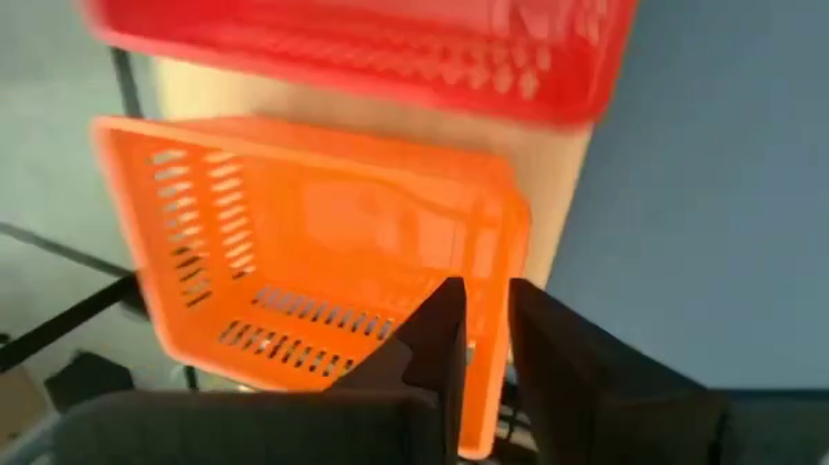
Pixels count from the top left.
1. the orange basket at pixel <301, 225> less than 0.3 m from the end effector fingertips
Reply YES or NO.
YES.
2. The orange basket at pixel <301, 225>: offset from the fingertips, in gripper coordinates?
Left by 0.083 m, down by 0.023 m and forward by 0.113 m.
